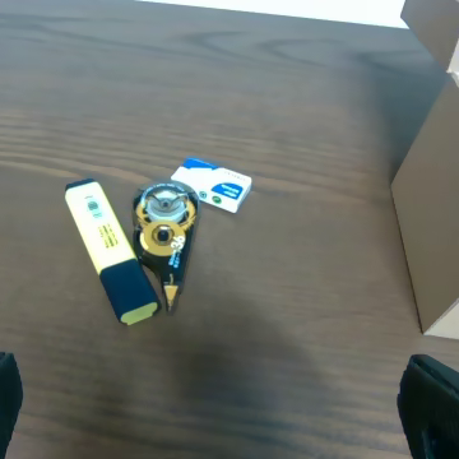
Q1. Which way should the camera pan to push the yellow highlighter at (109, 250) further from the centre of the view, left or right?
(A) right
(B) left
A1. A

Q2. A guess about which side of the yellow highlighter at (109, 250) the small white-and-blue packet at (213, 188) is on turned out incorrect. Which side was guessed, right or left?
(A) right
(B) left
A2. B

